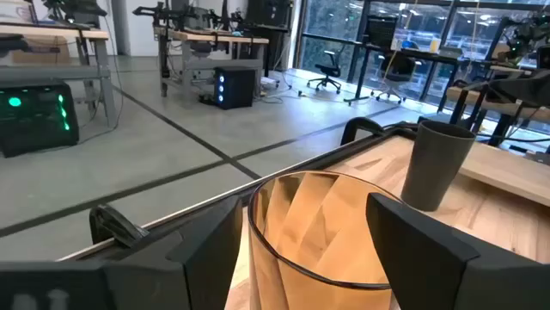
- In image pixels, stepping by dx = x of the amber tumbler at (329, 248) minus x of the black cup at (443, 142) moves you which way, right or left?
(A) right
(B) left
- B
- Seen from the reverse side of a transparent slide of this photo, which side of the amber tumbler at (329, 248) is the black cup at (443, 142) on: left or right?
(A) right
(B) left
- B
